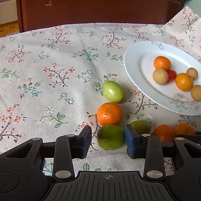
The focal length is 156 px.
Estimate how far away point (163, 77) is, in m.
0.249
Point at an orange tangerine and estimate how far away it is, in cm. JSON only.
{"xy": [109, 113], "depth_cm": 18.6}
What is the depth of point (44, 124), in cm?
18.4
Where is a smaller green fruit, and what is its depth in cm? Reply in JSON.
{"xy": [140, 126], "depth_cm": 18.2}
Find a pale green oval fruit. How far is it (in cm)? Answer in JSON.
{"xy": [113, 91], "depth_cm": 21.3}
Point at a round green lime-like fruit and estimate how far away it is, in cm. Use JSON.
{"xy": [110, 136], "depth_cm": 16.5}
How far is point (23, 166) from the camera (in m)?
0.060
